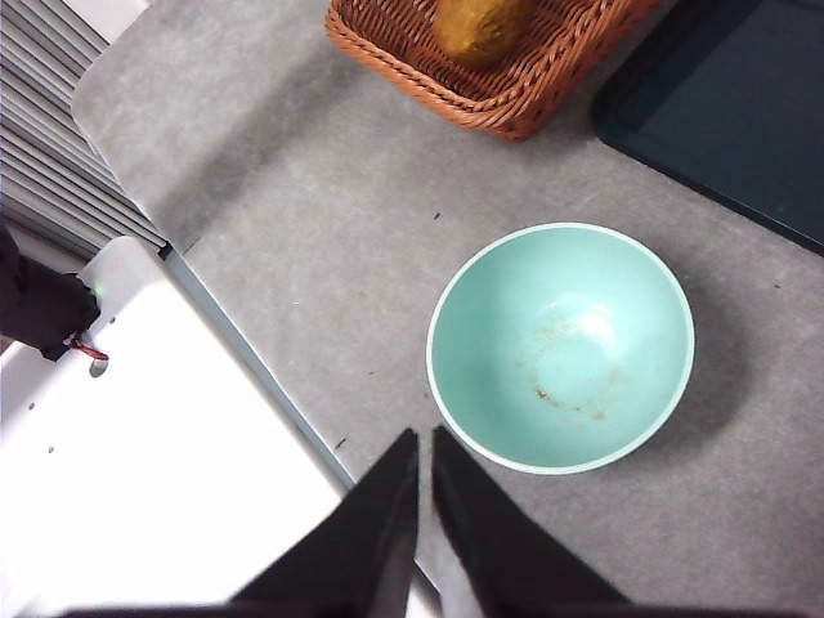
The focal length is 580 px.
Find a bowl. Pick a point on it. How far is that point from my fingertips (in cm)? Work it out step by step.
Where the fingertips would meet: at (426, 446), depth ≈ 12.3 cm
Bowl: at (561, 337), depth ≈ 31.6 cm
Ahead = object depth - fingertip depth = 31.6 - 12.3 = 19.3 cm
Right of the fingertips ≈ 7.5 cm
Down from the fingertips ≈ -1.3 cm
Distance = sqrt(ahead^2 + right^2 + down^2) = sqrt(19.3^2 + 7.5^2 + (-1.3)^2) = 20.7 cm
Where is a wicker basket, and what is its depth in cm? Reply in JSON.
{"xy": [507, 99], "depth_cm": 31.8}
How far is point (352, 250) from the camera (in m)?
0.40
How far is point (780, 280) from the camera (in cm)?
28.9
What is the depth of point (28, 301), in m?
0.42
